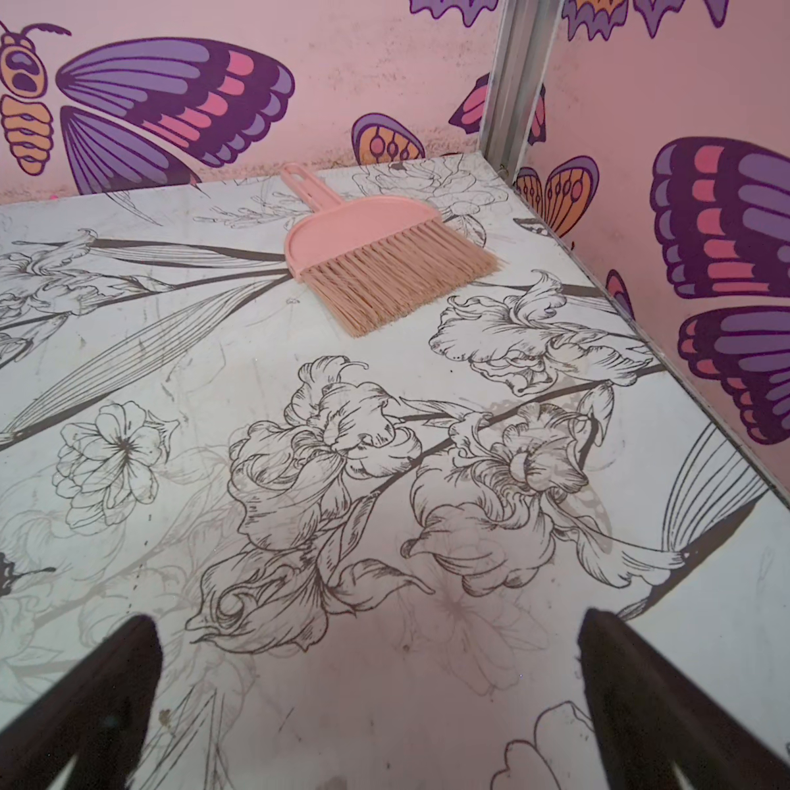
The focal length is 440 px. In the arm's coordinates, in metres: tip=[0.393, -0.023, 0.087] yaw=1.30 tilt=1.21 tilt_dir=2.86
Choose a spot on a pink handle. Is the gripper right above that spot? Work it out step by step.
Pink handle: at (300, 179)
Where the gripper would land: (366, 710)
Gap right in the image ≈ -0.061 m
Gap up in the image ≈ 0.343 m
Image right, in the arm's axes = (cos(yaw), sin(yaw)) = (cos(1.30), sin(1.30)) = (0.267, 0.964)
Image up, in the arm's axes = (-sin(yaw), cos(yaw)) = (-0.964, 0.267)
Move = gap right × image right + gap up × image up = -0.061 × (0.267, 0.964) + 0.343 × (-0.964, 0.267) = (-0.347, 0.033) m
Goal = tip + move = (0.393, -0.023) + (-0.347, 0.033) = (0.046, 0.010) m
Distance to move = √((-0.347)² + 0.033²) = 0.349 m
Lined up (within 0.02 m)? 0.349 ≥ 0.02, so no
